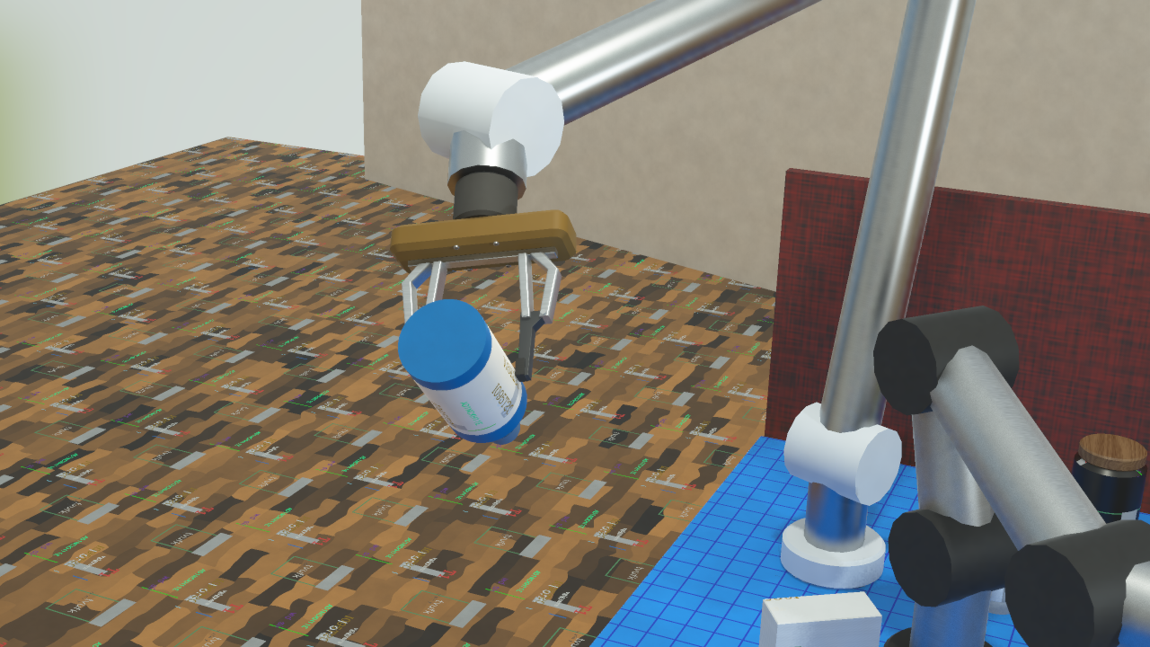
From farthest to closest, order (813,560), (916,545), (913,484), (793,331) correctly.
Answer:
(793,331), (913,484), (813,560), (916,545)

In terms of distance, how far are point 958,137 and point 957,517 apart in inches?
134.41

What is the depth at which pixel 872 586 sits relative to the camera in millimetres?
1577

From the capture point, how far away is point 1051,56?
4264mm

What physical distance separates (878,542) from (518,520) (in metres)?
1.902

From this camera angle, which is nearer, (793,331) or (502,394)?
(502,394)

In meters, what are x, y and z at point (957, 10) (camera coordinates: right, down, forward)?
(0.386, -0.316, 1.444)

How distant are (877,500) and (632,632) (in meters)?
0.308

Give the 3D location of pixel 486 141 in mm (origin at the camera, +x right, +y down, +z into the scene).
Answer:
(-74, -153, 1200)

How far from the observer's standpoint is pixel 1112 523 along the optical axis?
1.095 m

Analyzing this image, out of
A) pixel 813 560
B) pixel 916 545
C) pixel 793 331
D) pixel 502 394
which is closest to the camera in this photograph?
pixel 502 394

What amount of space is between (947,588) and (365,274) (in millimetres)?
4057

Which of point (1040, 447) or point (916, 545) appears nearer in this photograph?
point (1040, 447)

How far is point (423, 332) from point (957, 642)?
0.618 m

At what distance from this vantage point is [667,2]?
4.264 feet

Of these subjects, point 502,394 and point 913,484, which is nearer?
point 502,394

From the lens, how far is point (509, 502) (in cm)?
351.5

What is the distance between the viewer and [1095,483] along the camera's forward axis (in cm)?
157.4

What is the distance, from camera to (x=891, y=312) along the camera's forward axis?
4.946 feet

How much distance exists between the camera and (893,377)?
1325mm

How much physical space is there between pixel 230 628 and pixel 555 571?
719mm

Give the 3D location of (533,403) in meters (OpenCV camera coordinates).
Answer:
(-0.120, 0.231, 4.101)

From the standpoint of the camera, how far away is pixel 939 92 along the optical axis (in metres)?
1.461
